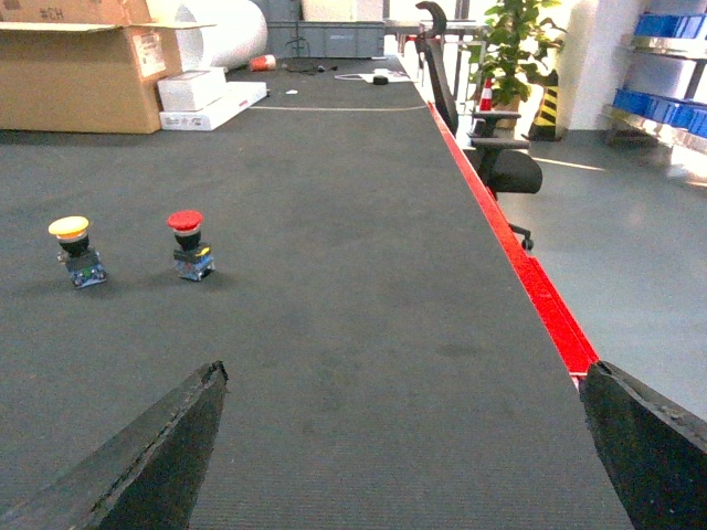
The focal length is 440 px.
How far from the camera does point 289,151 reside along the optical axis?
3.378ft

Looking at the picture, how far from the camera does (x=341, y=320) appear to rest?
18.72 inches

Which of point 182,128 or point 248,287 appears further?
point 182,128

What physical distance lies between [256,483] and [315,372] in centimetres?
11.4

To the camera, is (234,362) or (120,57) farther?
(120,57)

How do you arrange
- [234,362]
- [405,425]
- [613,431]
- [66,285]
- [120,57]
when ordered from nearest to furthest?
[613,431] → [405,425] → [234,362] → [66,285] → [120,57]

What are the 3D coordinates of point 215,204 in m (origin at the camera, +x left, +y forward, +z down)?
(0.247, 0.758, -0.119)

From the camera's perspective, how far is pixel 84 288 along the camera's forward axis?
1.701 ft

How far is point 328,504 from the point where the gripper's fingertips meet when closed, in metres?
0.244

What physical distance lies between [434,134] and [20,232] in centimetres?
91.5

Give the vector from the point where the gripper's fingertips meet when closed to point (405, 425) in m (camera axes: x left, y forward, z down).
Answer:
(-0.027, 0.256, 0.099)

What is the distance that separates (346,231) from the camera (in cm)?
67.2

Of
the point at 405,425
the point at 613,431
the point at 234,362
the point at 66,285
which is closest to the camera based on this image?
the point at 613,431

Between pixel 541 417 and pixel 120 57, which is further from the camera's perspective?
pixel 120 57

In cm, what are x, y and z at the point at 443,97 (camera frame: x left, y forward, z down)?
(-35.2, 189.0, -75.4)

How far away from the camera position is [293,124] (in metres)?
1.258

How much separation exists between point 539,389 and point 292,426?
217 mm

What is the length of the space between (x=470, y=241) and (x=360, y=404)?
14.03 inches

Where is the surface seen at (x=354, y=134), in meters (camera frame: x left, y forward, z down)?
(0.018, 1.161, -0.367)

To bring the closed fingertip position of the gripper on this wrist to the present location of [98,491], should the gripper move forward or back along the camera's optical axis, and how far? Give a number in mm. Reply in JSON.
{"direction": "back", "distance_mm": 38}

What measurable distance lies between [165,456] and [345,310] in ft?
1.363

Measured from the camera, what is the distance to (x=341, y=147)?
1.059m

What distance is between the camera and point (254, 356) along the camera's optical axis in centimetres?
42.4

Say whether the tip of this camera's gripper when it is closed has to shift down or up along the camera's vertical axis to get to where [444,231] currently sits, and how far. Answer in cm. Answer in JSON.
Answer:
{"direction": "up", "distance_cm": 8.8}

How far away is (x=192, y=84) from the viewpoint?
114.1 cm

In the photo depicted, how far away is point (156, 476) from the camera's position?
0.073 m

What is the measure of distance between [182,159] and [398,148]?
0.487 meters
